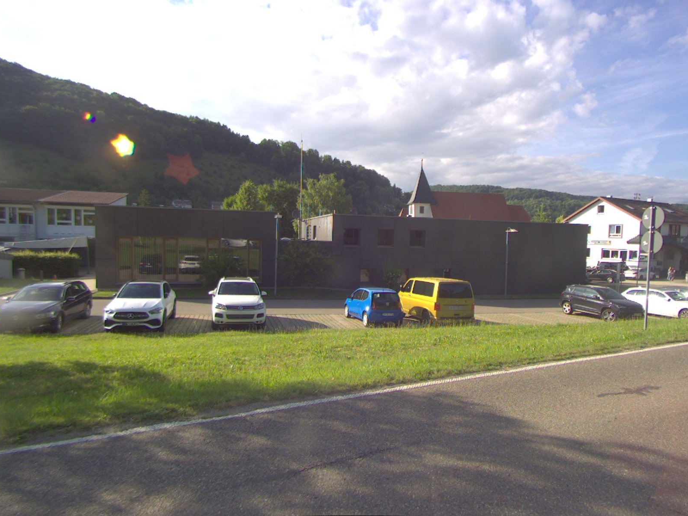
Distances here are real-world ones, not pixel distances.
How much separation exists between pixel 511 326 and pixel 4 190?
170 ft

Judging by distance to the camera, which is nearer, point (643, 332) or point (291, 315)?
point (643, 332)

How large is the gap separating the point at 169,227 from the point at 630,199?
6064cm

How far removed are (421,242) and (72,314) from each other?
22192mm

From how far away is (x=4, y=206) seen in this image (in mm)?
41659

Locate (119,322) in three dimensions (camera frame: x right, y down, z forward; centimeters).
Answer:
(-732, 203, 1402)

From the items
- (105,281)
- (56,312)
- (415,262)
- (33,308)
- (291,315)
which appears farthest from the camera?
(415,262)

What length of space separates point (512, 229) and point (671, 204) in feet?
152

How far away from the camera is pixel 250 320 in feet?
54.4

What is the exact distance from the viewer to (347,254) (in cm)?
2988

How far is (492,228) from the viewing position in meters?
33.0

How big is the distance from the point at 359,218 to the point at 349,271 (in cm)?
361

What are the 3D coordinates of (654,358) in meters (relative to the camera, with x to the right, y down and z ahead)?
(4.96, 1.54, 6.61)

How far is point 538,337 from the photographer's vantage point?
9.06m

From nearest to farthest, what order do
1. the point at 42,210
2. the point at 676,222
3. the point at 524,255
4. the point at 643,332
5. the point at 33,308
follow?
the point at 643,332
the point at 33,308
the point at 524,255
the point at 42,210
the point at 676,222

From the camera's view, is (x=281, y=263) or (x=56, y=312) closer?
(x=56, y=312)

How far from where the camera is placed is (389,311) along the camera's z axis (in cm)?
1719

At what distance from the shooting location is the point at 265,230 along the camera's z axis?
92.9 ft

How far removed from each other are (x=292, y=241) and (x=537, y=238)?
20.3m

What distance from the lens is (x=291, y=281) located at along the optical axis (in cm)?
2893

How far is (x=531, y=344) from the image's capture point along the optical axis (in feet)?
24.9

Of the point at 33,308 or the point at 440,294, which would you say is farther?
the point at 440,294

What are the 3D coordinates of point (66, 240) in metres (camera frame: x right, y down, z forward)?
(-23.89, -1.46, 37.13)
